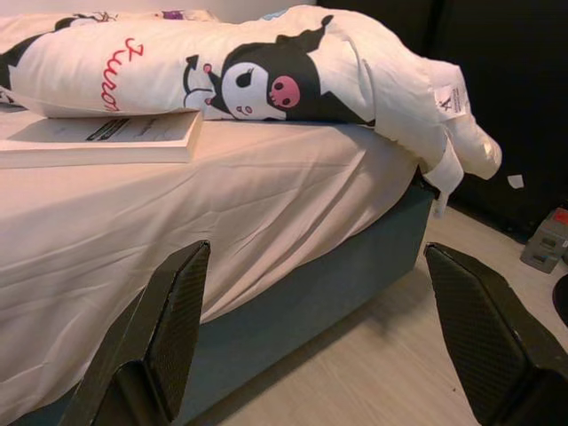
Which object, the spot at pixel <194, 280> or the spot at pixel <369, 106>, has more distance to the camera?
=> the spot at pixel <369, 106>
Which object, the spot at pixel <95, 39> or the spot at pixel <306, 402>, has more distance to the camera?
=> the spot at pixel <306, 402>
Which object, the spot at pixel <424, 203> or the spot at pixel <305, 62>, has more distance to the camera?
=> the spot at pixel <424, 203>
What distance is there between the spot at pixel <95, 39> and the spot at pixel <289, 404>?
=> 0.671 metres
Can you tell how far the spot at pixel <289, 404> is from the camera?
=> 0.658 metres
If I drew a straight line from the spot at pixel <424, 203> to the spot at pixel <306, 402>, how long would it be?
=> 0.436 metres
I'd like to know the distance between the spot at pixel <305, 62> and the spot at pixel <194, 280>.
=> 0.399 metres
